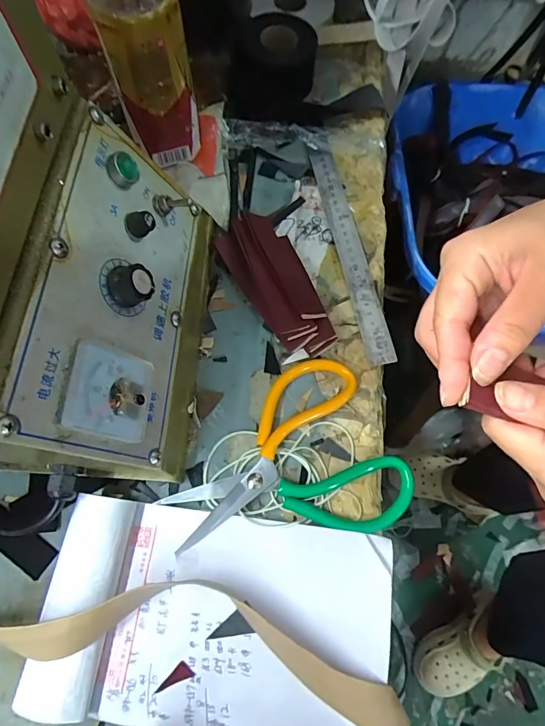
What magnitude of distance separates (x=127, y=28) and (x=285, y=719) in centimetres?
46.1

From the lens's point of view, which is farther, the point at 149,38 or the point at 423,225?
the point at 423,225

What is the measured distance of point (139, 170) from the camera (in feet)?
0.902

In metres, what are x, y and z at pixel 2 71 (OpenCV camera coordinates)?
(-0.119, -0.129, 0.183)

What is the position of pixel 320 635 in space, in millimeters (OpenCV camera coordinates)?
(32, 184, 280)

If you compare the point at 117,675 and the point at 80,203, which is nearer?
the point at 80,203

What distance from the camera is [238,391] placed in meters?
0.351

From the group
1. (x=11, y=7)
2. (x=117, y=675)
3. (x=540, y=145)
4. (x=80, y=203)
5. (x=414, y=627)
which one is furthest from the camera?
(x=414, y=627)

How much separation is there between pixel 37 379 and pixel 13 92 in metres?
0.134

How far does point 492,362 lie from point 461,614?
34.76 inches

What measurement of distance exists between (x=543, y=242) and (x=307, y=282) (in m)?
0.203

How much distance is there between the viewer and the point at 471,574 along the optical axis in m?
0.915

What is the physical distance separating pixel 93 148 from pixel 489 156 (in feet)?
2.435

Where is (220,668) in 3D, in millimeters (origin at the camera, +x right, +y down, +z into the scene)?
(-34, 200, 272)

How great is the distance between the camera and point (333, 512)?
31.8 cm

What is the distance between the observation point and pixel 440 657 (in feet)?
2.654

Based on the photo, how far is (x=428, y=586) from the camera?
2.935 feet

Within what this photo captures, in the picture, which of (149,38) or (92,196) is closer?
(92,196)

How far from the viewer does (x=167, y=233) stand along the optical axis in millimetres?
302

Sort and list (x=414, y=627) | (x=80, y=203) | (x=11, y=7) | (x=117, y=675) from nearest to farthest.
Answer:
(x=11, y=7)
(x=80, y=203)
(x=117, y=675)
(x=414, y=627)

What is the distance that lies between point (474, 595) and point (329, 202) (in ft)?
2.947

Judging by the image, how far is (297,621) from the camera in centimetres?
28.3

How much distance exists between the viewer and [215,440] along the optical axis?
33.5cm
